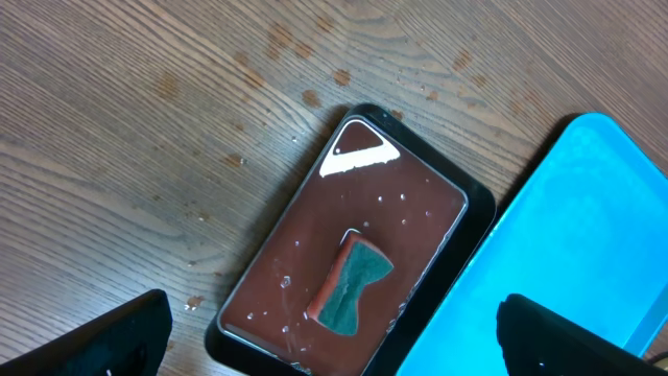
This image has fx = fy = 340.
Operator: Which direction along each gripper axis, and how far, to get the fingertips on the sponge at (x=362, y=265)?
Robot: right: 2.8cm, then down: 15.1cm, then forward: 20.6cm
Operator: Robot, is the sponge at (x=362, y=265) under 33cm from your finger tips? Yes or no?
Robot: yes
